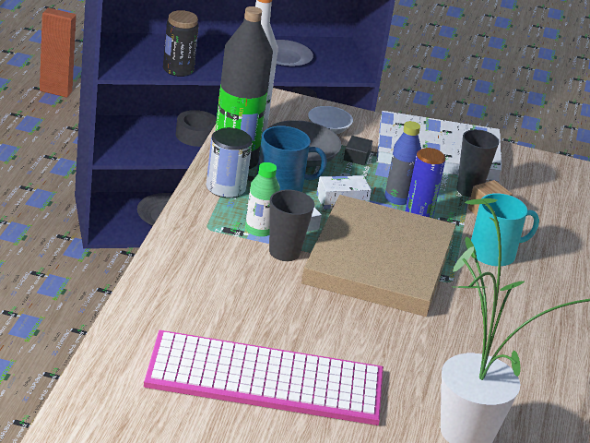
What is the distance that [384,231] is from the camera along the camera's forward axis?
259.4 centimetres

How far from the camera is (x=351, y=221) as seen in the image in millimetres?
2608

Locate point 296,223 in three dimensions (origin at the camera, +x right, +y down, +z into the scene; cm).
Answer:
(0.2, 0.4, 248.4)

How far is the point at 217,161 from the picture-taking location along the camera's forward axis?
2.641 meters

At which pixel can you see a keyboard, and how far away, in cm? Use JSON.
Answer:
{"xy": [265, 377], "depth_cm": 225.0}

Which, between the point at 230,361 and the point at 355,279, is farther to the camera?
the point at 355,279

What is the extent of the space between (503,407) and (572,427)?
0.184 m

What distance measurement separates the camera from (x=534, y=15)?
560.0cm

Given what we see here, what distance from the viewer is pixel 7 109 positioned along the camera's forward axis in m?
4.519

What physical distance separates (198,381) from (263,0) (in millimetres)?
826

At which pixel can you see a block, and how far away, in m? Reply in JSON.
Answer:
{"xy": [358, 150], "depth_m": 2.823}

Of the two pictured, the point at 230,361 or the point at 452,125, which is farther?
the point at 452,125

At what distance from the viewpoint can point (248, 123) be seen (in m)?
2.709

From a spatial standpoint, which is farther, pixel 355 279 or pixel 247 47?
pixel 247 47

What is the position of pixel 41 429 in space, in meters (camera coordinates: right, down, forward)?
(-0.364, 0.298, 2.110)

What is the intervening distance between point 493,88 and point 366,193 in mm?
2460

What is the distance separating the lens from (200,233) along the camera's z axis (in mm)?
2576

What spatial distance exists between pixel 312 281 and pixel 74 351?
1.276m

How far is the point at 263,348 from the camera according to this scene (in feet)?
7.555
